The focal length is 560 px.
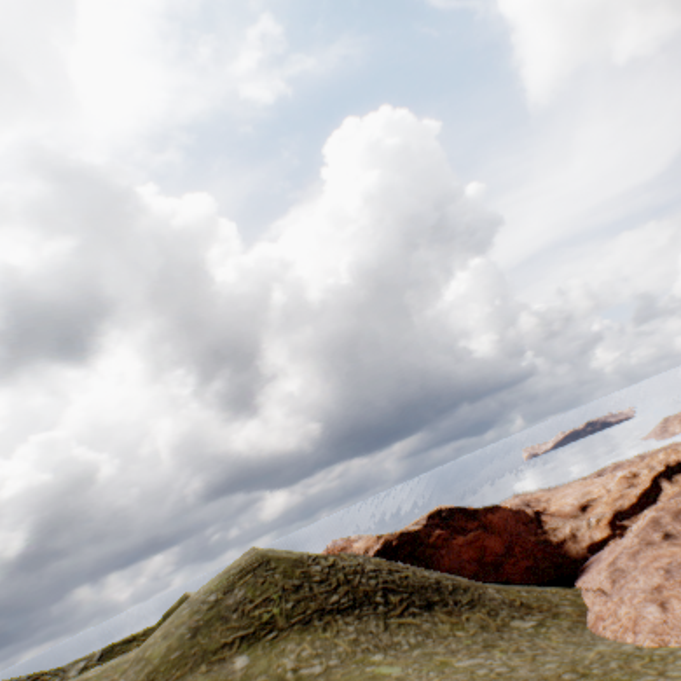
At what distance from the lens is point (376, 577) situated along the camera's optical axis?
117 feet

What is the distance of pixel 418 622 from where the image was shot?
30.8 metres

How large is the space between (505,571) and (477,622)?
18.9 m

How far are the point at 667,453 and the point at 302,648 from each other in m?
56.2

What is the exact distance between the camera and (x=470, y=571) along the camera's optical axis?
46.8m

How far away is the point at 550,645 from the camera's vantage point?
87.5 feet

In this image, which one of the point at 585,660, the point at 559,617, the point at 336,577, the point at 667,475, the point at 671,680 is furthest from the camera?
the point at 667,475

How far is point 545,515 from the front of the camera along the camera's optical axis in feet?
202

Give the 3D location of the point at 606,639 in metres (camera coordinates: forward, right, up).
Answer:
(26.47, 13.02, -14.63)

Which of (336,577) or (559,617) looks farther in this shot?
(336,577)

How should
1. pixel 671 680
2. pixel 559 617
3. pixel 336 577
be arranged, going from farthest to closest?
pixel 336 577 → pixel 559 617 → pixel 671 680

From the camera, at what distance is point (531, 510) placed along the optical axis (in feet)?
207

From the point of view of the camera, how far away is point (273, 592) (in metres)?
34.4

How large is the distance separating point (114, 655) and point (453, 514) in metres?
33.7

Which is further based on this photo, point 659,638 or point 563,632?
point 563,632

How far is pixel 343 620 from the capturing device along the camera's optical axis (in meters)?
31.2

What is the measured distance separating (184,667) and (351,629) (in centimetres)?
908

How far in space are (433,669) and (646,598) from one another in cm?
1156

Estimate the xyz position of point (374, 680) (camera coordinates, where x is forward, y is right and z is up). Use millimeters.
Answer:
(24062, 1571, -14637)

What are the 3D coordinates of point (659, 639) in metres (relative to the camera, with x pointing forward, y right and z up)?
(23.82, 14.09, -13.25)

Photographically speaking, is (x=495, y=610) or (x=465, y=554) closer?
(x=495, y=610)

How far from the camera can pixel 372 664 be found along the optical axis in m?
26.5

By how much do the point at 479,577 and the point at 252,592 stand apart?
2149cm
